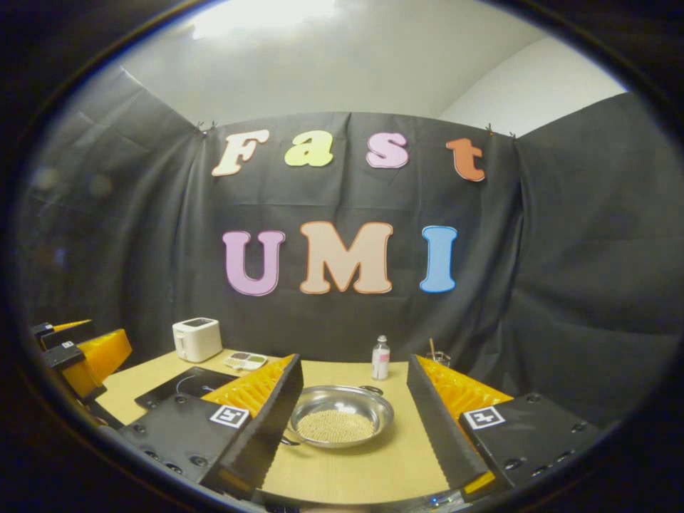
- The spot at pixel <393, 100> vs the spot at pixel <496, 276>: is the first one farther from the camera?
[A] No [B] Yes
- [B] Yes
- nearer the camera? the spot at pixel <476, 329> or the spot at pixel <294, 110>
[A] the spot at pixel <294, 110> [B] the spot at pixel <476, 329>
- [B] the spot at pixel <476, 329>
- is the spot at pixel <457, 263> closer than 2000 millimeters to the camera
[A] Yes [B] No
- [A] Yes
- Estimate the real-world distance between the spot at pixel <294, 110> and the spot at pixel <496, 276>.
[A] 4046 millimeters [B] 5834 millimeters [C] 2806 millimeters [D] 1946 millimeters
- [D] 1946 millimeters
- Work out how far the spot at pixel <257, 254> is from the spot at pixel <393, 100>.
[A] 1255 millimeters [B] 1913 millimeters [C] 2916 millimeters
- [B] 1913 millimeters
- Is the spot at pixel <257, 254> more than 420 millimeters from where the picture was taken?
[A] Yes [B] No
- [A] Yes
- Quick one: depth of the spot at pixel <244, 209>?
[A] 483 millimeters [B] 939 millimeters [C] 248 millimeters
- [B] 939 millimeters
